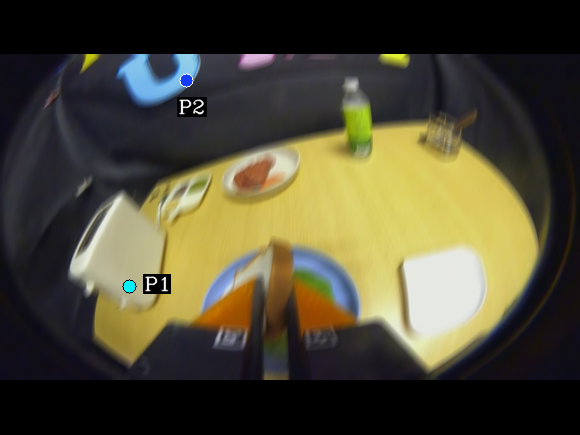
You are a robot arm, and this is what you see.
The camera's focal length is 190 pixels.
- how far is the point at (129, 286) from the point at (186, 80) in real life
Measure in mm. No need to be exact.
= 660
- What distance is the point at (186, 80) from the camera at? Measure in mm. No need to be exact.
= 368
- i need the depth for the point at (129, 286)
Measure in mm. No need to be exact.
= 203
